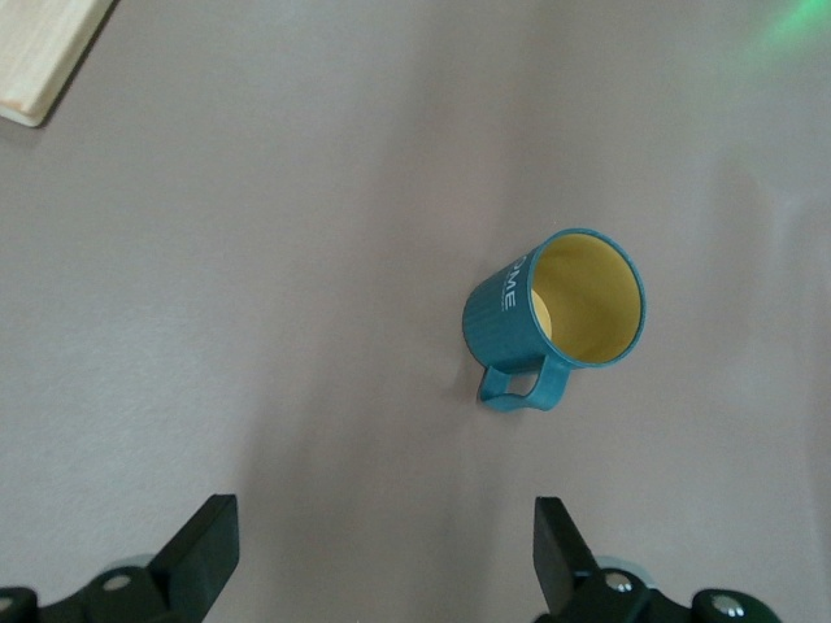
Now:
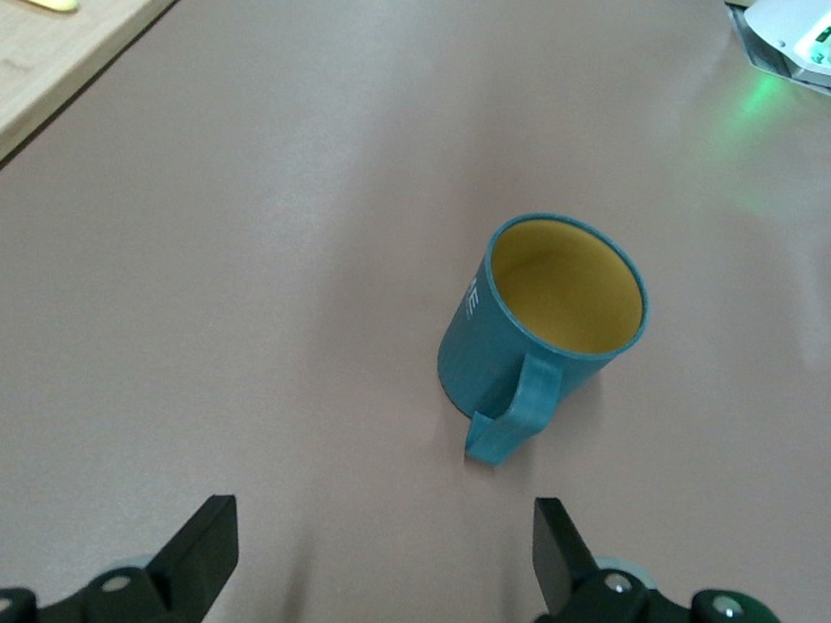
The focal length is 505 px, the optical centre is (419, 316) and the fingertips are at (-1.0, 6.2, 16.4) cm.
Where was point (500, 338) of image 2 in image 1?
[528, 338]
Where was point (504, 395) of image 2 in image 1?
[520, 369]
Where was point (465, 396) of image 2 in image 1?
[485, 354]
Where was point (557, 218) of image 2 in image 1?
[590, 233]
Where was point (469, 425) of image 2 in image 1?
[484, 373]
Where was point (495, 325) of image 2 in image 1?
[525, 327]
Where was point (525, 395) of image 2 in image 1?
[541, 386]
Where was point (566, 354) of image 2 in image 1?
[577, 364]
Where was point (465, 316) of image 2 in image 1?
[499, 306]
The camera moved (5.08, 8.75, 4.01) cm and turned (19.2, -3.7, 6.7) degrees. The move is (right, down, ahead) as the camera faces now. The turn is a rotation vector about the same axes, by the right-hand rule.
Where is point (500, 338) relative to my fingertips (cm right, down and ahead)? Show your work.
In image 1: (528, 338)
Lens distortion: small
Corrected for the turn = (528, 338) rotated by (-19.2, 3.7, -6.7) degrees = (585, 502)
Parallax in y = 502 − 338 = 164 px
Pixels from centre = 502 − 316 = 186 px
Depth = (focal length × move down − pixels from centre × move ahead) / parallax = (505 × 8.75 − 186 × 4.01) / 164 = (4418.75 − 745.86) / 164 = 3672.89 / 164 = 22.4 cm
Right of the camera = (x − centre x) × depth / focal length = (500 − 419) × 22.4 / 505 = 3.6 cm
Down from the camera = (y − centre y) × depth / focal length = (338 − 316) × 22.4 / 505 = 1.0 cm
Offset = (right, down, depth) − fingertips = (3.6, 1.0, 22.4) − (-1.0, 6.2, 16.4) = (4.6, -5.2, 6.0) cm
Between the fingers? no
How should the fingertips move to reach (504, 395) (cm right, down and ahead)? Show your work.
In image 1: (520, 369)
Lens distortion: small
Corrected for the turn = (520, 369) rotated by (-19.2, 3.7, -6.7) degrees = (583, 539)
Parallax in y = 539 − 395 = 144 px
Pixels from centre = 539 − 316 = 223 px
Depth = (focal length × move down − pixels from centre × move ahead) / parallax = (505 × 8.75 − 223 × 4.01) / 144 = (4418.75 − 894.23) / 144 = 3524.52 / 144 = 24.5 cm
Right of the camera = (x − centre x) × depth / focal length = (504 − 419) × 24.5 / 505 = 4.1 cm
Down from the camera = (y − centre y) × depth / focal length = (395 − 316) × 24.5 / 505 = 3.8 cm
Offset = (right, down, depth) − fingertips = (4.1, 3.8, 24.5) − (-1.0, 6.2, 16.4) = (5.1, -2.4, 8.1) cm
Between the fingers? no
